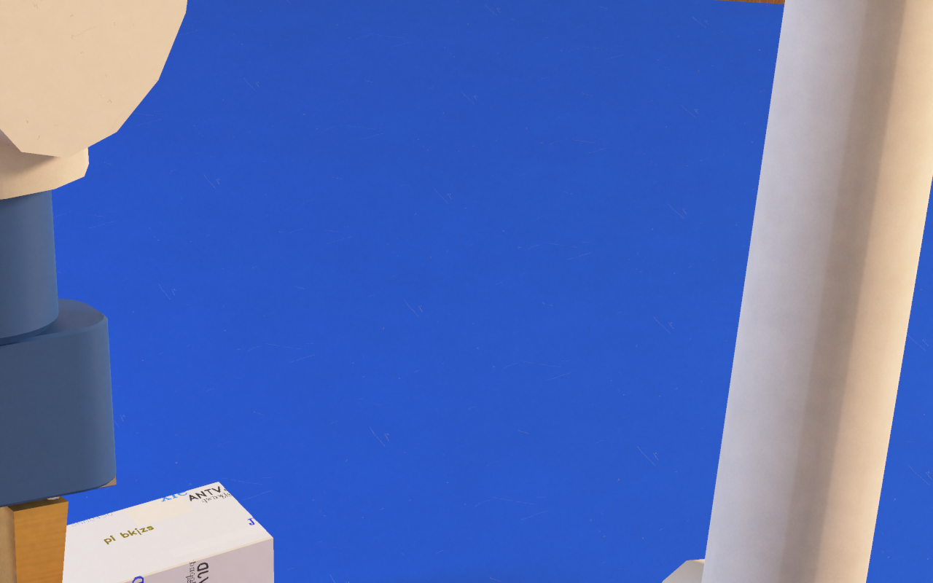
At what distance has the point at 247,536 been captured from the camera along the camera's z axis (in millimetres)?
1744

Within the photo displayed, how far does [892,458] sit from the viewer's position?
197.5 centimetres

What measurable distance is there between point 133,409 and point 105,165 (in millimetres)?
348

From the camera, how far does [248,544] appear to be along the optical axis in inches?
68.44

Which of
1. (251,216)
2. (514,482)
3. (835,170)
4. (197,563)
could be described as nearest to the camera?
(835,170)

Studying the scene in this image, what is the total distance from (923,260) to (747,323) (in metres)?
0.733

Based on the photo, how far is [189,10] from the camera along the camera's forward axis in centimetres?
256.0

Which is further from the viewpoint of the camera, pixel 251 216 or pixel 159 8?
pixel 251 216

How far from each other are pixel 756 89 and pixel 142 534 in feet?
2.799

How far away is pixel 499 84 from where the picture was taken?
244.6cm

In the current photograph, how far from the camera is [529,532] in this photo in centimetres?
189.6

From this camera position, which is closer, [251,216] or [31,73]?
[31,73]

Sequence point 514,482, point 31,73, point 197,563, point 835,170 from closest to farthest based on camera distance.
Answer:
point 31,73 → point 835,170 → point 197,563 → point 514,482

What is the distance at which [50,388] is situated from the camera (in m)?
1.005

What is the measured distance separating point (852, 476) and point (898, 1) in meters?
0.230

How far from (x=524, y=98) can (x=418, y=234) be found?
0.773 feet

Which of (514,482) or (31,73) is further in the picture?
(514,482)

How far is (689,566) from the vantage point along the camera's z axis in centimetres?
158.4

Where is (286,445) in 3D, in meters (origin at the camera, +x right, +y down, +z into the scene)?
(-0.111, 0.095, 1.978)

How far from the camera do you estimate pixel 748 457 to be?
4.936 feet

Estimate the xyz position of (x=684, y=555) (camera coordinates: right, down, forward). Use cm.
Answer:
(12.7, 15.4, 187.6)

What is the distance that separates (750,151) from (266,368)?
1.532 feet

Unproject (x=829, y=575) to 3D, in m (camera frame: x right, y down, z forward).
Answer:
(0.170, 0.133, 1.515)
